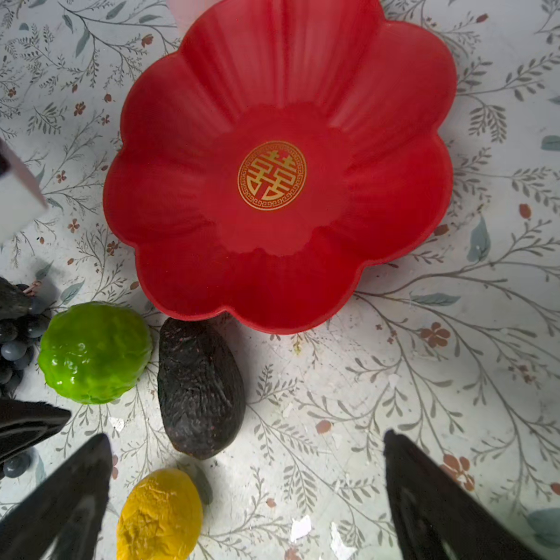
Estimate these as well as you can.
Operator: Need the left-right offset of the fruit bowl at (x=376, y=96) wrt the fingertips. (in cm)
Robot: Right: 9.7 cm
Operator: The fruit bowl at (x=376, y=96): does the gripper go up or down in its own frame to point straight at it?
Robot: Up
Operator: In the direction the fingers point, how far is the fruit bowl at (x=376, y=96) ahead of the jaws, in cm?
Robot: 20.0 cm
